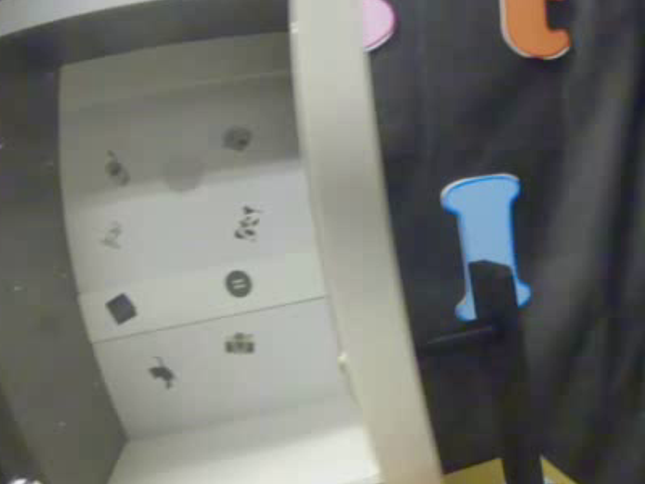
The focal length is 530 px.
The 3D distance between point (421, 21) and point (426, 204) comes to 370 millimetres.
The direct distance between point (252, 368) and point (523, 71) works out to 717 millimetres.
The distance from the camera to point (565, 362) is 891 millimetres.
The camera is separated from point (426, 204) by 875 millimetres.
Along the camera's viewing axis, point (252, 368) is 716 millimetres out.
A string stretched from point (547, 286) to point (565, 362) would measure 177 millimetres.
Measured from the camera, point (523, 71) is 856 millimetres away.
